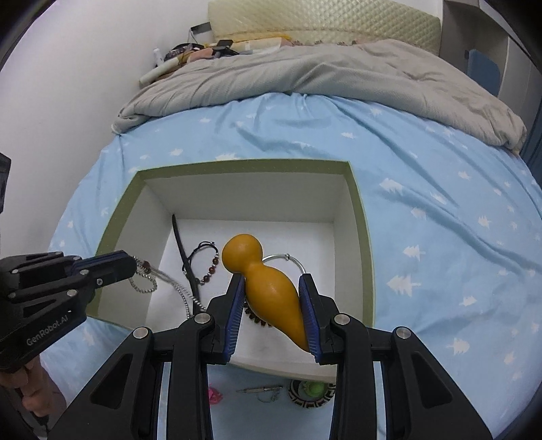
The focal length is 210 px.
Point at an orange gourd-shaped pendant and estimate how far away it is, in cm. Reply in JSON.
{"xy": [271, 295], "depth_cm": 10.5}
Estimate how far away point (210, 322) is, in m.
0.07
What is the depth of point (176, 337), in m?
0.06
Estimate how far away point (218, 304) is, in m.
0.09
